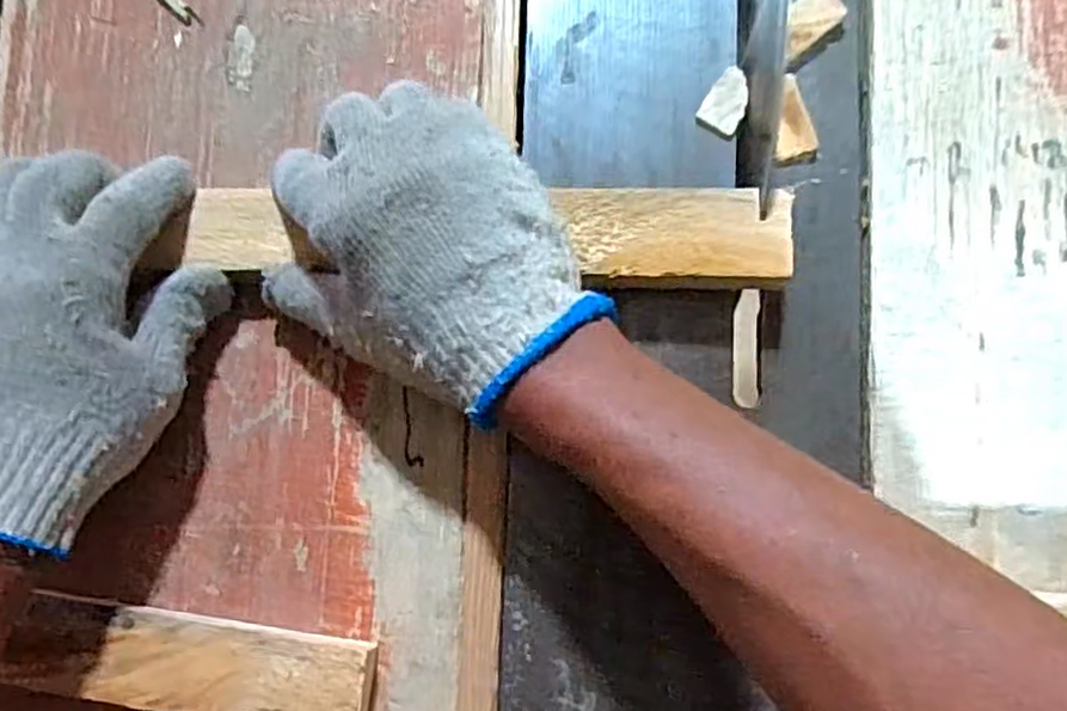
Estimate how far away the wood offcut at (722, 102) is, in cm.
35.7
